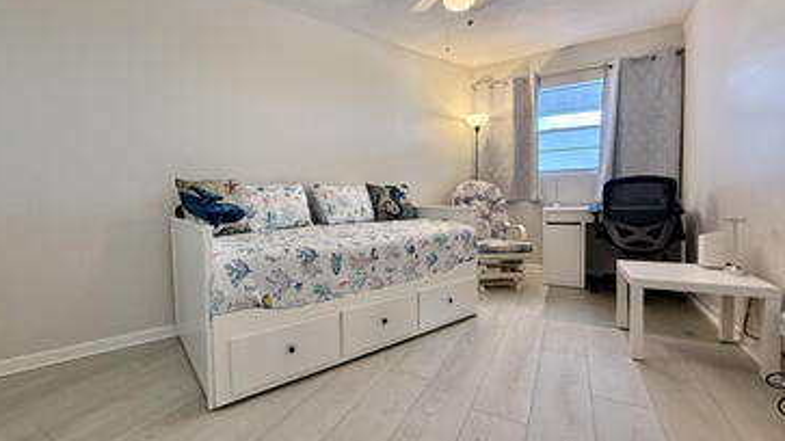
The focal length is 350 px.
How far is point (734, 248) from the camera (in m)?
2.028
